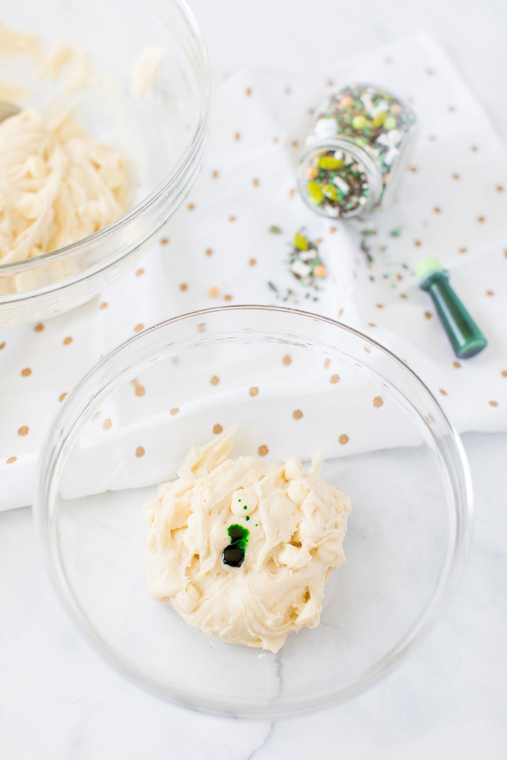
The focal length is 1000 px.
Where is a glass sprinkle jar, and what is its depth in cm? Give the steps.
Pixel: (355, 151)
Endpoints: (326, 215), (384, 90)
Size in the image = √((384 - 326)² + (215 - 90)²) = 138 px
Real size ≈ 7.8 cm
Distance = focal length · real size / size in the image = 1000 · 7.8 / 138 = 56.5 cm
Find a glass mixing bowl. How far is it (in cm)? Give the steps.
Pixel: (263, 406)
Endpoints: (41, 474), (466, 525)
Size in the image = √((466 - 41)² + (525 - 474)²) = 428 px
Real size ≈ 22.1 cm
Distance = focal length · real size / size in the image = 1000 · 22.1 / 428 = 51.6 cm
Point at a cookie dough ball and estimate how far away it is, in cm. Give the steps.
Pixel: (248, 535)
Endpoints: (146, 520), (337, 567)
Size in the image = √((337 - 146)² + (567 - 520)²) = 197 px
Real size ≈ 9.5 cm
Distance = focal length · real size / size in the image = 1000 · 9.5 / 197 = 48.2 cm
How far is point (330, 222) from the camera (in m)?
0.58
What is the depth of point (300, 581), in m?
0.47
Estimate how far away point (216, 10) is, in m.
0.64
